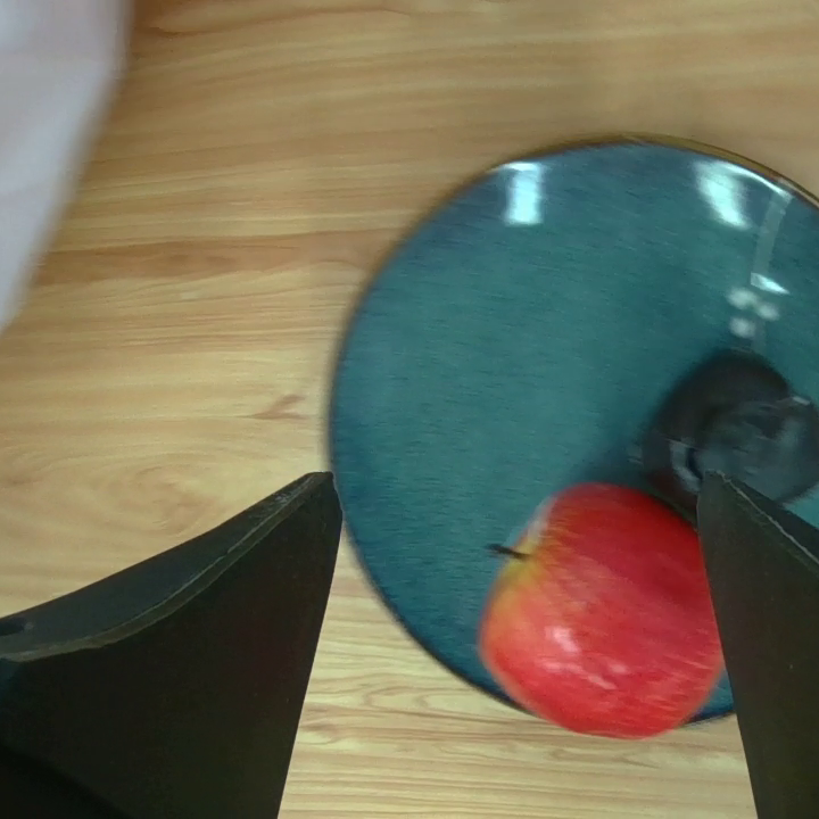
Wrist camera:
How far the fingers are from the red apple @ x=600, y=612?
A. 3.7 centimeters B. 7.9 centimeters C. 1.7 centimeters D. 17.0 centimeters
B.
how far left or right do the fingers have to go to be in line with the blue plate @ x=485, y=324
1.2 centimeters left
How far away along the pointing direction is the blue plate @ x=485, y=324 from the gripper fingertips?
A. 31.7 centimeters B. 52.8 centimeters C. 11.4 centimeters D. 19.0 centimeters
C.
